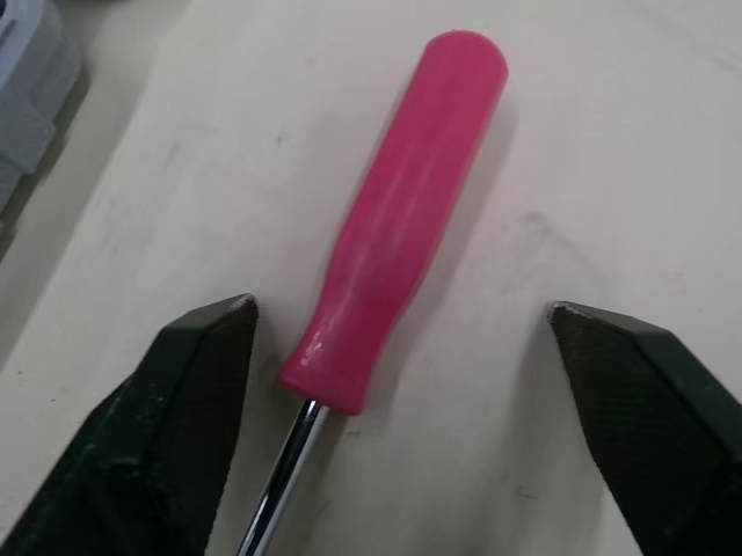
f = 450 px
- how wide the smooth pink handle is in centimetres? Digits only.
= 1.9
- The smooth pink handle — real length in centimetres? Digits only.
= 8.3
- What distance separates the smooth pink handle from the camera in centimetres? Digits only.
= 8.9
